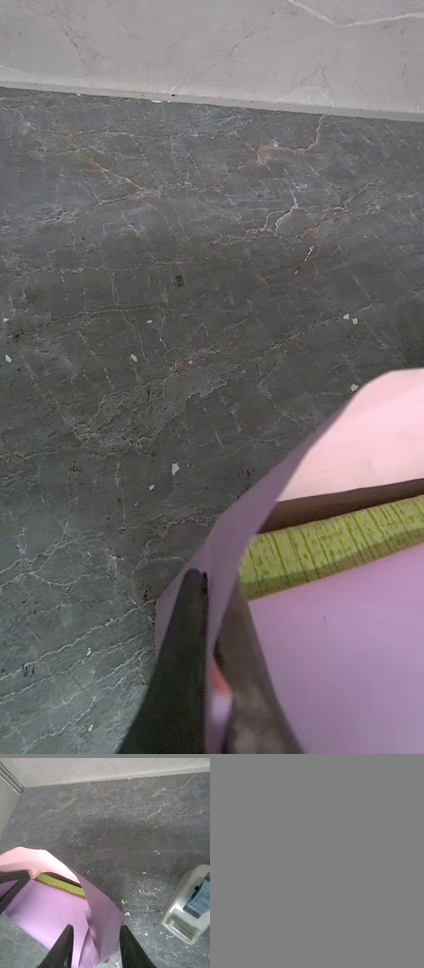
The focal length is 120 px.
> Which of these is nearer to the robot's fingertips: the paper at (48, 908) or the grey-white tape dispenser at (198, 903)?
the paper
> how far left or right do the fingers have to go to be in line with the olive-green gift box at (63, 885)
left 4.8 cm
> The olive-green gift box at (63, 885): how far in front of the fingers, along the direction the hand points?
approximately 7.9 cm
